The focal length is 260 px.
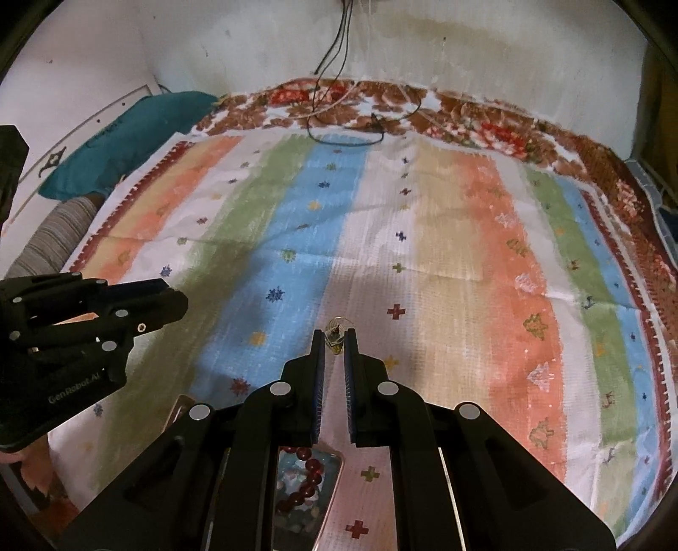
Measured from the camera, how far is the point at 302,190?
43.0cm

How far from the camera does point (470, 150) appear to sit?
526mm

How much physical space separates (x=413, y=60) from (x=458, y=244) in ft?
2.292

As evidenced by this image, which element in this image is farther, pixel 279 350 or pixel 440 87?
pixel 440 87

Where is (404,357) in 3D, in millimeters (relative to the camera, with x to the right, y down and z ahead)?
(66, 81, 248)

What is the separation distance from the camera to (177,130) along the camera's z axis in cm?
64.1

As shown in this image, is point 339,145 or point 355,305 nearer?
point 355,305

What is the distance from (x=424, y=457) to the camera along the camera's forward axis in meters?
0.050

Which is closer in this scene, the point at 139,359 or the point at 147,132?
the point at 139,359

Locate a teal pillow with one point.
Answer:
(123, 140)

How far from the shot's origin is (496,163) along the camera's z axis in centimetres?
49.1

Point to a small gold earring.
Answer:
[334,332]

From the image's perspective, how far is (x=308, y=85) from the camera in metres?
0.717

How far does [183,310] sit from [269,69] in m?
0.970

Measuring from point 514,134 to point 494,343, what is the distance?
66.6 centimetres

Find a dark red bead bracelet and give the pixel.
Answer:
(312,474)

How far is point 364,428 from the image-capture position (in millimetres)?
67

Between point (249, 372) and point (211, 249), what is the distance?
20.2 cm

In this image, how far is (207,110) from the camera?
71.0cm

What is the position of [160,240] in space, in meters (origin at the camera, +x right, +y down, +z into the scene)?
(-0.305, -0.061, 0.369)
